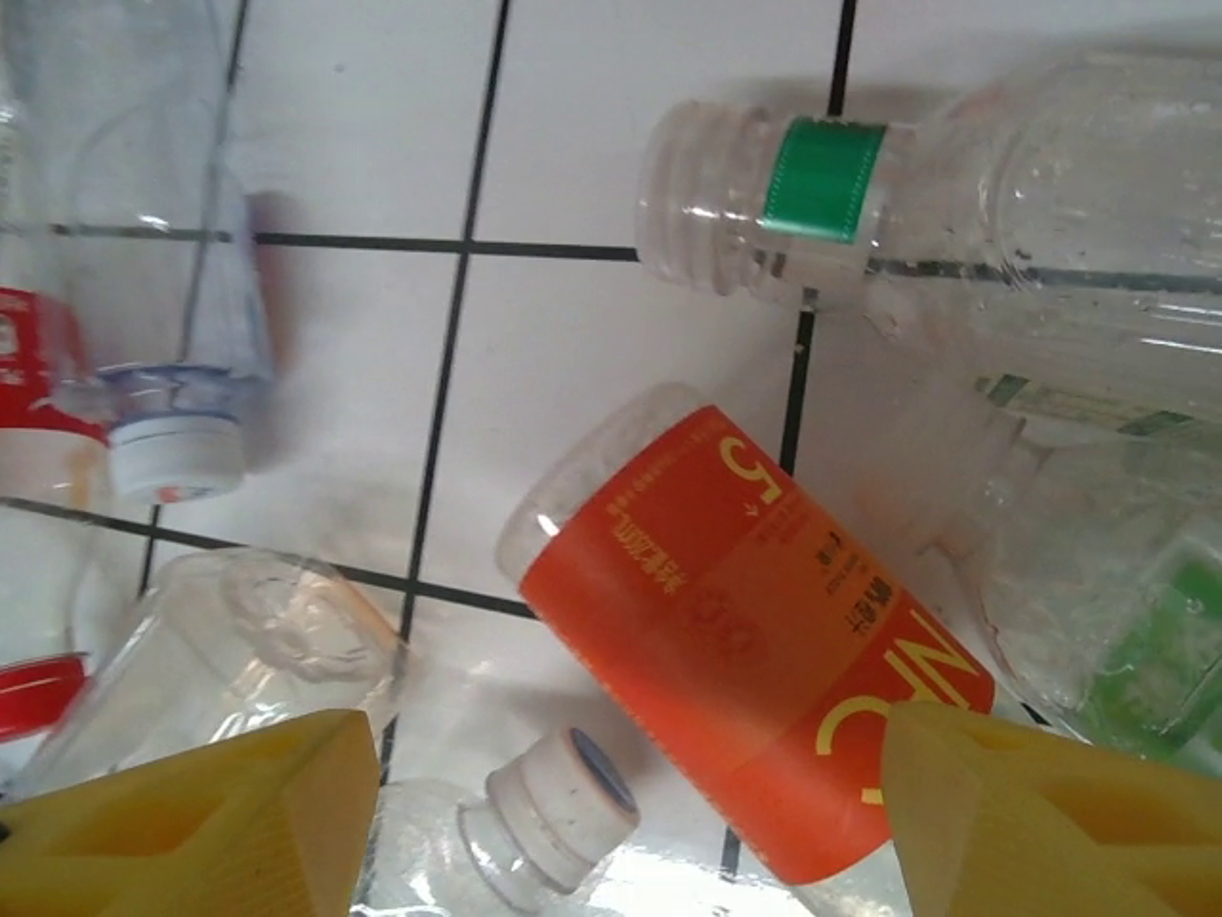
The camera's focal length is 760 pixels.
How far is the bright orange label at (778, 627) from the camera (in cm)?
14.2
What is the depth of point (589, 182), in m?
0.21
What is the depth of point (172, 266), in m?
0.25
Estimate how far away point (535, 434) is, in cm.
20.9
